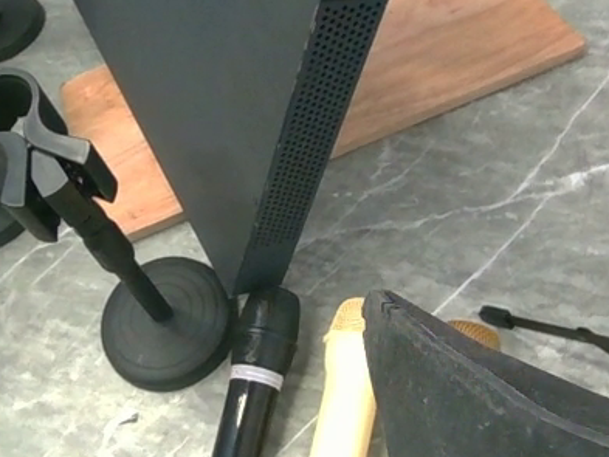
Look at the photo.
> Is the spot at pixel x=420, y=265 further away from the camera than the spot at pixel x=430, y=64?
(A) Yes
(B) No
B
> How much more distant than the spot at pixel x=507, y=375 is the spot at pixel x=318, y=380?
(A) 22cm
(B) 39cm
B
> what's the real distance the spot at pixel x=507, y=375 to the spot at pixel x=420, y=265
(A) 43cm
(B) 75cm
A
> Work out how far the spot at pixel x=222, y=58 is from the camera's viewpoint.
(A) 24cm
(B) 42cm
B
> What's the camera's distance to the spot at pixel x=225, y=403?
(A) 99cm
(B) 46cm
(C) 67cm
B
> How far away does the spot at pixel x=253, y=247 sit from the point where this was shot?
(A) 98cm
(B) 453cm
(C) 211cm
(D) 46cm
D
> How far off is the spot at pixel x=222, y=58 from the spot at pixel x=430, y=64?
(A) 6cm
(B) 48cm
(C) 24cm
(D) 12cm
C
